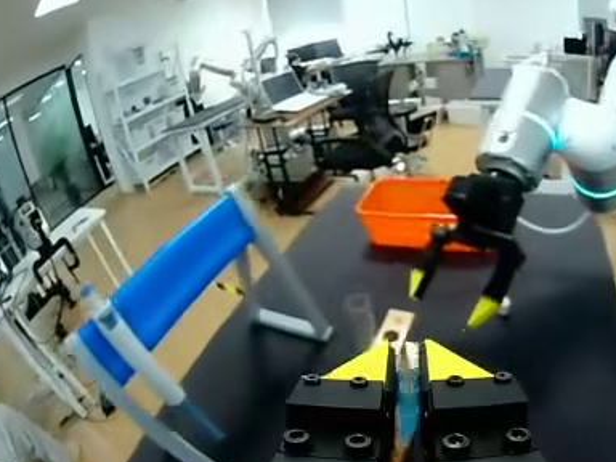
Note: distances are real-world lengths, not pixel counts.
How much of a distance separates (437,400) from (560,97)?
1.560 ft

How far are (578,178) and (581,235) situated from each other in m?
0.279

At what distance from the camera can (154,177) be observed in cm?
444.3

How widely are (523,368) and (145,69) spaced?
506.9cm

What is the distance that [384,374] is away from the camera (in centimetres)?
9.3

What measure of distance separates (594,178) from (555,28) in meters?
4.980

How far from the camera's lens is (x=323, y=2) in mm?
4915

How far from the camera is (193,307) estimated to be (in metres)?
1.981

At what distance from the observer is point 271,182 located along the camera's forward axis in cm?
263.2

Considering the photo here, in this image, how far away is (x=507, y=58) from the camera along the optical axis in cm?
287.9

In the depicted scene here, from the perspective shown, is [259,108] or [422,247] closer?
[422,247]

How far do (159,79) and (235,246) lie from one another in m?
4.840

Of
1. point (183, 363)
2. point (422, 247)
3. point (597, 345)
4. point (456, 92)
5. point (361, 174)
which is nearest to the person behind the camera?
point (597, 345)

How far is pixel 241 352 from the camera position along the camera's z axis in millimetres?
565

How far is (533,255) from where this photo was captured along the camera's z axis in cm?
54.2

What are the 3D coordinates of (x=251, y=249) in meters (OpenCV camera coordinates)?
(-0.399, 0.127, 2.347)

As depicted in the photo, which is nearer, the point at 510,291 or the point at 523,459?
the point at 523,459

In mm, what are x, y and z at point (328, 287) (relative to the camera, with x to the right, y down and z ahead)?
(36, 107, 641)

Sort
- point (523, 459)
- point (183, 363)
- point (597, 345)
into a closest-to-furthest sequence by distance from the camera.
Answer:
1. point (523, 459)
2. point (597, 345)
3. point (183, 363)

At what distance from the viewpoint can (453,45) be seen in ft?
10.842

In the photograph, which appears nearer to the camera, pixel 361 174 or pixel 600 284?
pixel 600 284

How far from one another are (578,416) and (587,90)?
15.985ft

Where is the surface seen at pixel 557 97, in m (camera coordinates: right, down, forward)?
(0.332, -0.190, 0.350)
